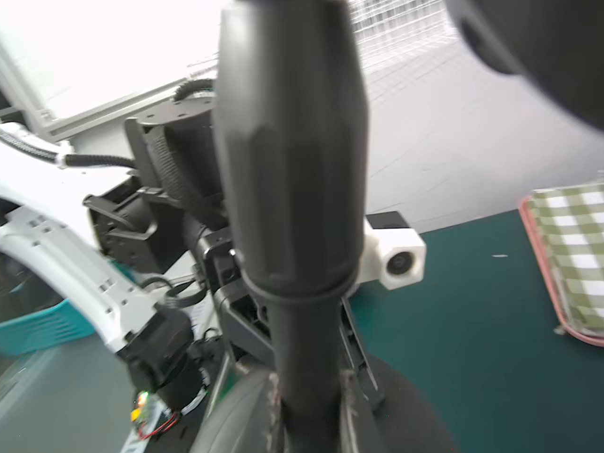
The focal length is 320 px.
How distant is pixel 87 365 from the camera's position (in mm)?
663

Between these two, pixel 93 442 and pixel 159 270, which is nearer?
pixel 159 270

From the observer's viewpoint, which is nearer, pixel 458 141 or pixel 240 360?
pixel 240 360

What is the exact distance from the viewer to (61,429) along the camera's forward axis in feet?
1.786

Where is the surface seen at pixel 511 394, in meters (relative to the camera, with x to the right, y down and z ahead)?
(0.234, 0.174, 0.360)

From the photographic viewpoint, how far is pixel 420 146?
59.5 cm

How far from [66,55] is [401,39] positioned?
0.594 m

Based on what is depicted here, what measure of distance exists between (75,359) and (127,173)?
0.612 m

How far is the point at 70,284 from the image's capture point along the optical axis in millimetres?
365

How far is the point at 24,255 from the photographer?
349 millimetres

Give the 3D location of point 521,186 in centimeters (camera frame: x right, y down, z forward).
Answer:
(42.2, -7.2, 60.5)

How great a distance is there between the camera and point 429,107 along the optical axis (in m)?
0.561

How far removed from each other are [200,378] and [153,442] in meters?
0.091

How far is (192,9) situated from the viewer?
51.7cm

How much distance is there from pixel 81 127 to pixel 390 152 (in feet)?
1.959

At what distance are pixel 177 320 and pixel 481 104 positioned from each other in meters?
0.592

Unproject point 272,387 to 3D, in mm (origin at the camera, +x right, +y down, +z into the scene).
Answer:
(-7, 39, 84)

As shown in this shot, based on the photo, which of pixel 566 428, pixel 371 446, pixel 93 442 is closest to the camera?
pixel 371 446

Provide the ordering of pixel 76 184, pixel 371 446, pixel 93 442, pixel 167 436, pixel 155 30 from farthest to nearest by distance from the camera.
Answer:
pixel 155 30 > pixel 93 442 > pixel 167 436 > pixel 76 184 > pixel 371 446

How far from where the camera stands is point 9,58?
1.878 ft

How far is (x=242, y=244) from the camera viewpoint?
61mm

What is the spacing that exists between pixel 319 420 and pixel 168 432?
473mm

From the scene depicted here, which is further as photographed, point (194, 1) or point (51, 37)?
point (51, 37)
